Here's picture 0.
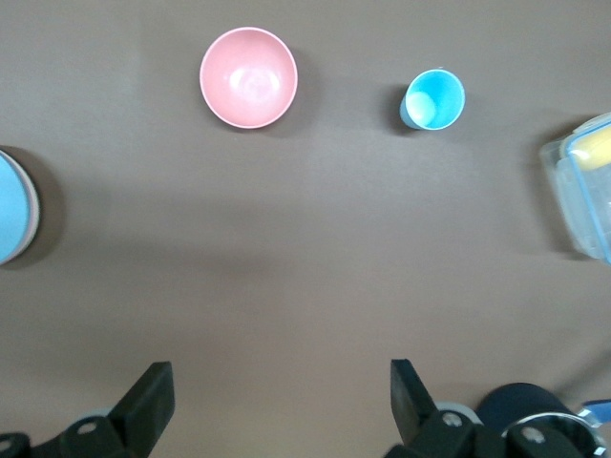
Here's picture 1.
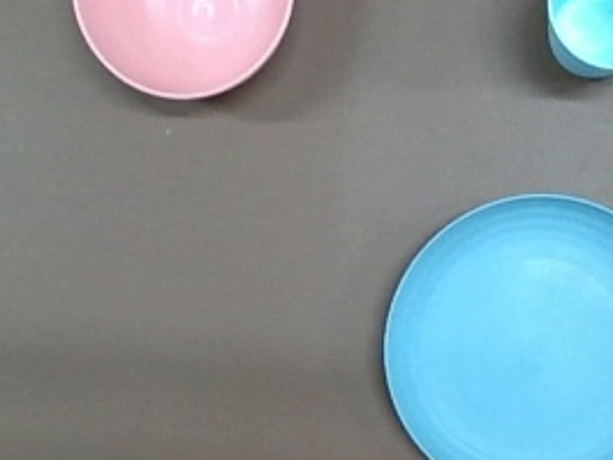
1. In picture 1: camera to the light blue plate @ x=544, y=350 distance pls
Close to 22.6 inches.
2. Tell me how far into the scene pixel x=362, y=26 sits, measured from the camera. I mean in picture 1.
23.7 inches, roughly.
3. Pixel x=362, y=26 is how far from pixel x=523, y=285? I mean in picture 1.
Looks like 7.8 inches.
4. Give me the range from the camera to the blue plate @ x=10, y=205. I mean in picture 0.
21.8 inches.
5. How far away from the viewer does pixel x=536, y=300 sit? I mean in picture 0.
Somewhere near 23.8 inches.
